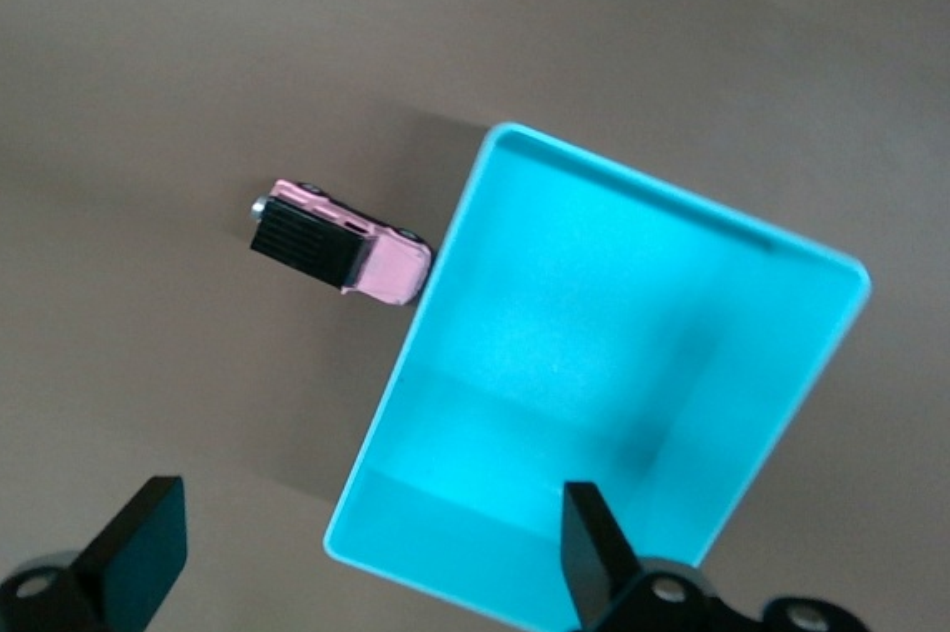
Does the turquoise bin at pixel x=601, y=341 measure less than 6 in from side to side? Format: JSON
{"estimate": false}
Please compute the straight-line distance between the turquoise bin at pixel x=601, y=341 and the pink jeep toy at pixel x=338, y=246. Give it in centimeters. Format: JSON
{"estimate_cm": 21.1}
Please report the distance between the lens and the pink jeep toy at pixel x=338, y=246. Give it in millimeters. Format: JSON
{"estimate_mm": 442}
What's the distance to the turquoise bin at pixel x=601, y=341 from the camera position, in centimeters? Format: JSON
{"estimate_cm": 48.8}
